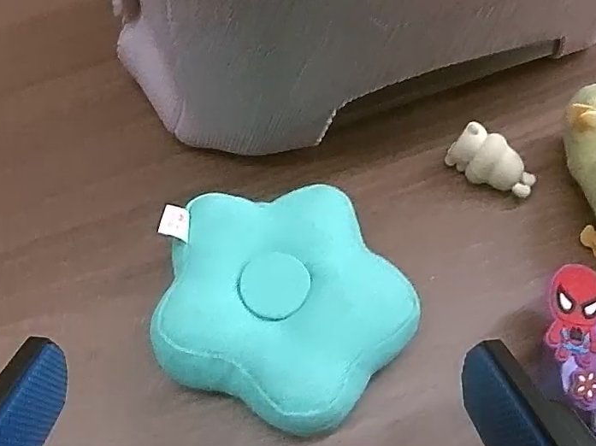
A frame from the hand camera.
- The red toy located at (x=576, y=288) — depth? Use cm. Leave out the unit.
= 14
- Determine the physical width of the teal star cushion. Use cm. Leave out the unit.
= 7
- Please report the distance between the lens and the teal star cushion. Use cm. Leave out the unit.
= 14
